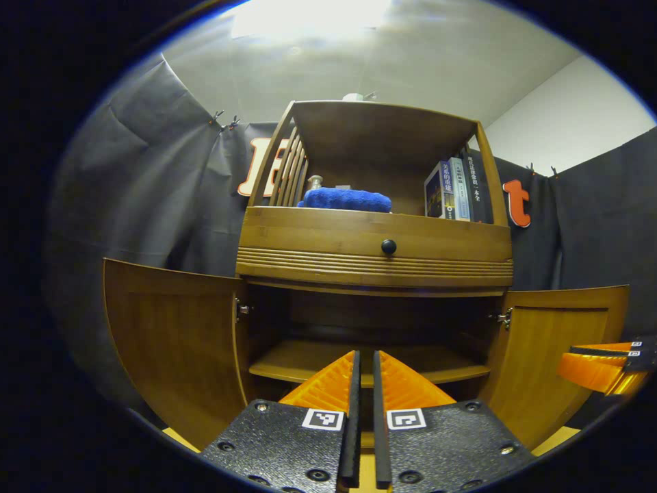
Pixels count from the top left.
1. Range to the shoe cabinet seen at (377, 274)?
13.8 inches, roughly.
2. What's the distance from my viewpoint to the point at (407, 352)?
Close to 19.6 inches.
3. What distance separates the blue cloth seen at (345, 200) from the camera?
16.6 inches or so.
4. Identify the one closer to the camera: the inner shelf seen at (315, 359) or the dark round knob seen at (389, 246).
Pretty sure it's the dark round knob.
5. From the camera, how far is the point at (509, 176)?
Approximately 30.2 inches.
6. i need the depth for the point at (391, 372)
It's about 4.1 inches away.
